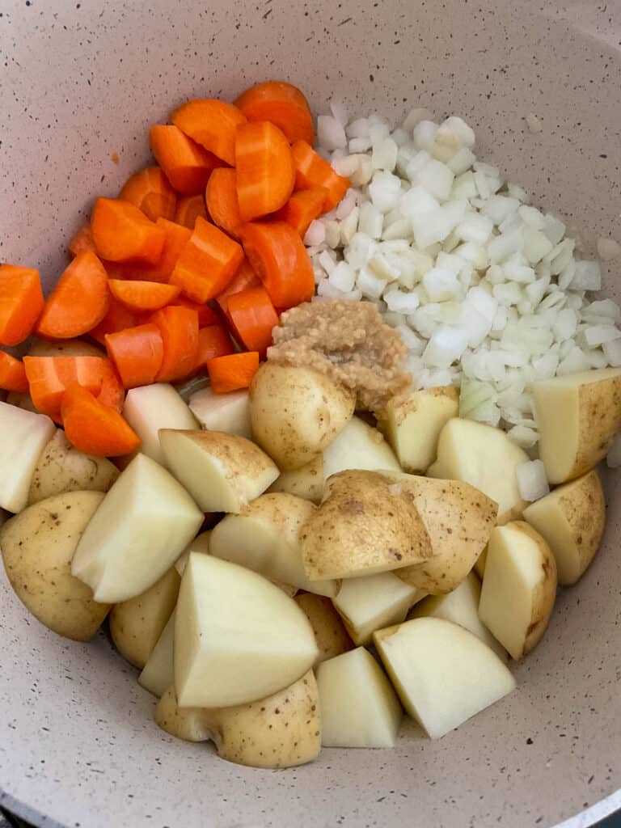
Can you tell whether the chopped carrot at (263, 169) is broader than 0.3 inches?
Yes
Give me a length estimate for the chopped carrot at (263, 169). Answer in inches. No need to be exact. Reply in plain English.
Looks like 1 inch.
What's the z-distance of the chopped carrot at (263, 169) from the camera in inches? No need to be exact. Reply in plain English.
It's about 14 inches away.
